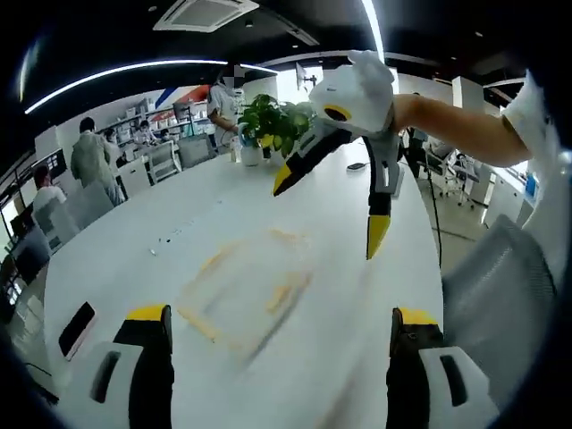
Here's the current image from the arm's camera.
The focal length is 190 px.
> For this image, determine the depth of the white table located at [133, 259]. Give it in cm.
35.2 centimetres
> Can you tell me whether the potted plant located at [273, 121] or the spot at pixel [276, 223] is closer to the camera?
the spot at pixel [276, 223]
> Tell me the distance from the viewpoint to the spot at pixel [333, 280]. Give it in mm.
296 millimetres
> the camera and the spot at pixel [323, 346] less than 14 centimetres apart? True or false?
false
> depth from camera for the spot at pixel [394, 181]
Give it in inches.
6.7 inches
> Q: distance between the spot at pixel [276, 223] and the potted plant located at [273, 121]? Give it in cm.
44.4 centimetres
